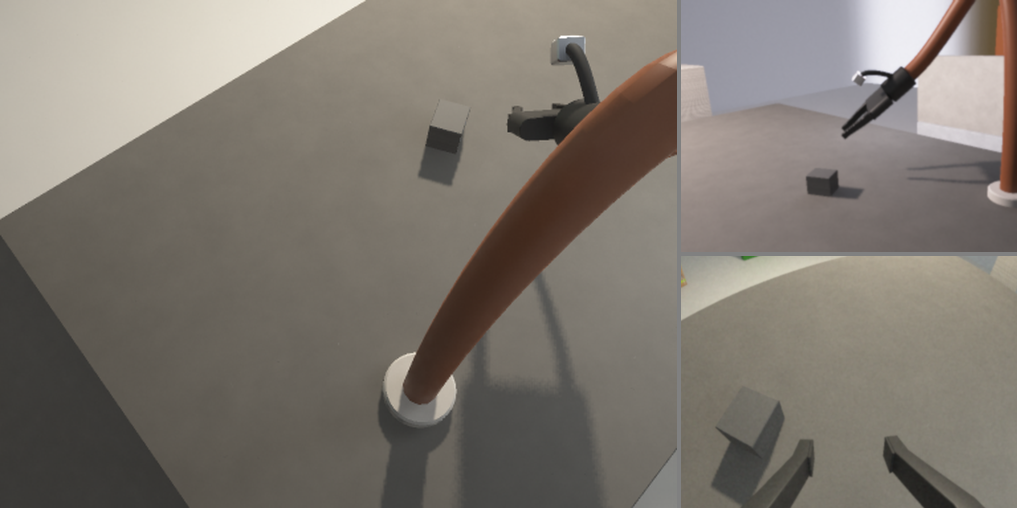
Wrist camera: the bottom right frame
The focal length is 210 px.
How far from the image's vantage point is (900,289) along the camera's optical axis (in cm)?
49.4

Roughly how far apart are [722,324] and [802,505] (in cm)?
35.4

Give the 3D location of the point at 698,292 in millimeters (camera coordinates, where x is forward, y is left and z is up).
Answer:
(1491, 1433, 852)

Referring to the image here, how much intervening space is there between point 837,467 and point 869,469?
0.124 feet

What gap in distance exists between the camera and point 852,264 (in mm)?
554

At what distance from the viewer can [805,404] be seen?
276 mm

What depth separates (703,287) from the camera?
5.049 ft

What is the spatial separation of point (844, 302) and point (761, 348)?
20.4cm

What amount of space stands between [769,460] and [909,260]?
2.501ft

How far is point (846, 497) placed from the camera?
21.3cm

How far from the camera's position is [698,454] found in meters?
0.208

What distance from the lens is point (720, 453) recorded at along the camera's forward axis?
8.53 inches

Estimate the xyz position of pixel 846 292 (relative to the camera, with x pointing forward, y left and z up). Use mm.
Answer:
(452, 3, 207)

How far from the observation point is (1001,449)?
265 mm

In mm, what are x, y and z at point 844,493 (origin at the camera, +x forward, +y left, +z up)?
(215, 4, -127)

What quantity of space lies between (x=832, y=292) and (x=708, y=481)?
17.12 inches

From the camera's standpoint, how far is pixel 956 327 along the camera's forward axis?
431 millimetres
